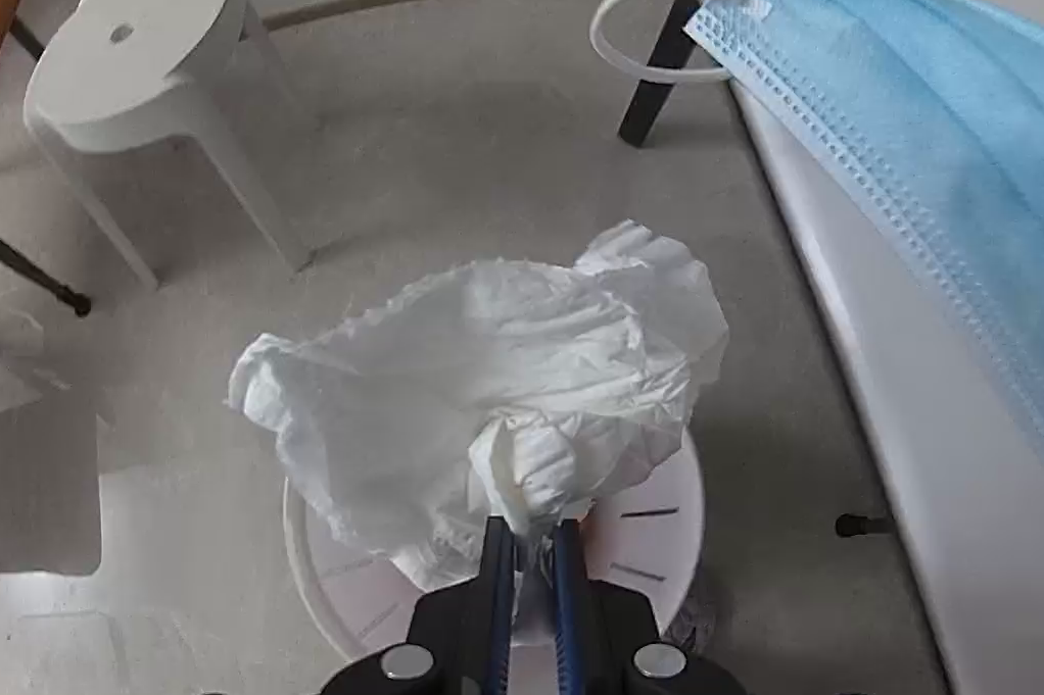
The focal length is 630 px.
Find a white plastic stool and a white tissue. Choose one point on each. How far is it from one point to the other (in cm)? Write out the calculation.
White plastic stool: at (129, 72), depth: about 52.2 cm
White tissue: at (520, 390), depth: about 11.4 cm
Gap in the image plane: about 56.3 cm
Depth gap = 52.2 - 11.4 = 40.8 cm
Distance = sqrt(gap in the image plane^2 + depth gap^2) = sqrt(56.3^2 + 40.8^2) = 69.5 cm
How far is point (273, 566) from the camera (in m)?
0.837
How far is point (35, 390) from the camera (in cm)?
86.5
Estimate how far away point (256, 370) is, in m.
0.102
